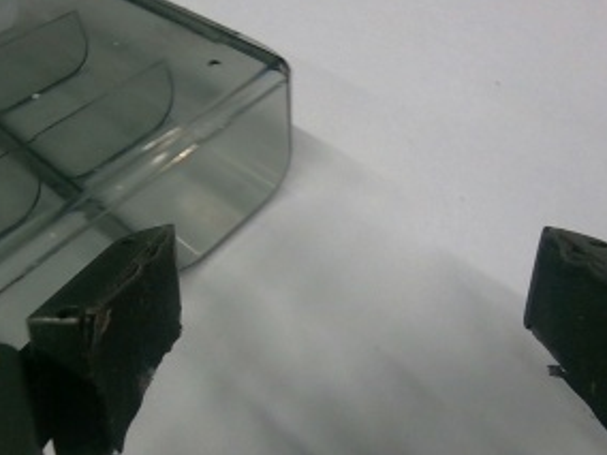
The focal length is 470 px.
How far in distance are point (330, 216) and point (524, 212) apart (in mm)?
69

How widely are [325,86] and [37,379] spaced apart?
173 millimetres

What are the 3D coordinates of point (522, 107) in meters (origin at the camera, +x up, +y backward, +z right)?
(0.051, -0.198, 0.094)

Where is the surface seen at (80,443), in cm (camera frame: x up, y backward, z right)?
(-3.1, -6.7, -3.2)

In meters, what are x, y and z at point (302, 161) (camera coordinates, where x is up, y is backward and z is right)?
(0.025, -0.180, 0.000)

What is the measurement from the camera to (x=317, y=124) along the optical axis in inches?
7.56

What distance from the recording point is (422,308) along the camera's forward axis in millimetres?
141

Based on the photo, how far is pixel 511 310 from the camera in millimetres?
140

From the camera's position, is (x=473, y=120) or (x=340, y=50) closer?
(x=473, y=120)

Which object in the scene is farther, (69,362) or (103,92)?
(103,92)

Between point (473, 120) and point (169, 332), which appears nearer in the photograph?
point (169, 332)

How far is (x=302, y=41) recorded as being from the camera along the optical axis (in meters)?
0.230

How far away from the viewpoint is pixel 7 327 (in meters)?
0.135

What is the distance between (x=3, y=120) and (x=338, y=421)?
178 mm

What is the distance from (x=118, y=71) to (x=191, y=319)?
0.129 metres

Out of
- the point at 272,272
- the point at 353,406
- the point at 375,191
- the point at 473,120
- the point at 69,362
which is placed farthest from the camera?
the point at 473,120

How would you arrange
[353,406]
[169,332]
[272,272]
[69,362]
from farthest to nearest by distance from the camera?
1. [272,272]
2. [353,406]
3. [169,332]
4. [69,362]

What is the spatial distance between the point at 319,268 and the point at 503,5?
0.196 m

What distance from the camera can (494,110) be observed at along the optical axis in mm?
197

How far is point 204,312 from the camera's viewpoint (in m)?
0.141

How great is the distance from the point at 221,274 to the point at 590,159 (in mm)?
147

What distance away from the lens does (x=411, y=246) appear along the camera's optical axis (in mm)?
155

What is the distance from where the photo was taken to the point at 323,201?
0.549 feet
